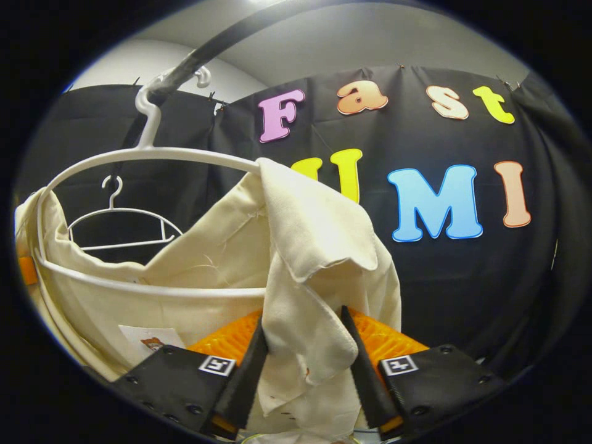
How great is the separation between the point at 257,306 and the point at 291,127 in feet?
3.07

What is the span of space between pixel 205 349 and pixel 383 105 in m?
0.94

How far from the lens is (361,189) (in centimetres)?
70.1

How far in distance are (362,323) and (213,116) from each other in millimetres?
1877

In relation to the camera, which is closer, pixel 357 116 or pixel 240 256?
pixel 240 256

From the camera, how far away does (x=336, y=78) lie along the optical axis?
28.72 inches

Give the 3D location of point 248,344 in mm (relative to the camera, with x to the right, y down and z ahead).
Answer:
(-25, 69, 79)

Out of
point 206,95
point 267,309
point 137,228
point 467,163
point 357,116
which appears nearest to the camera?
point 267,309

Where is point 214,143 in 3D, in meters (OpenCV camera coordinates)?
(-0.577, -0.623, 1.211)

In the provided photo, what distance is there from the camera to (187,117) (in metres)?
1.13

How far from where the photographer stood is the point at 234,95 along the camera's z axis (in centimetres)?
170.8

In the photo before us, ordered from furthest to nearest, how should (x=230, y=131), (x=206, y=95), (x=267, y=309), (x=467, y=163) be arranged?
(x=206, y=95) → (x=230, y=131) → (x=467, y=163) → (x=267, y=309)

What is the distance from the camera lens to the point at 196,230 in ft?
0.40

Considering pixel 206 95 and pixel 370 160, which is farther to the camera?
pixel 206 95

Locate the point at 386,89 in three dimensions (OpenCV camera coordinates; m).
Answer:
(0.391, -0.686, 0.623)

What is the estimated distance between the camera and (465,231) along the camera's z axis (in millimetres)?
522

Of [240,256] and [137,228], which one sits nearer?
[240,256]

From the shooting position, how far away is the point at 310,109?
31.60 inches

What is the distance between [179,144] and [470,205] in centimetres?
167.7

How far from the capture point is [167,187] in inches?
42.16

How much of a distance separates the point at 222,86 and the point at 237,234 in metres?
2.24

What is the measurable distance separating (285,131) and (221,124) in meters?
0.63

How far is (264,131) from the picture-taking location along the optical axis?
0.92 meters
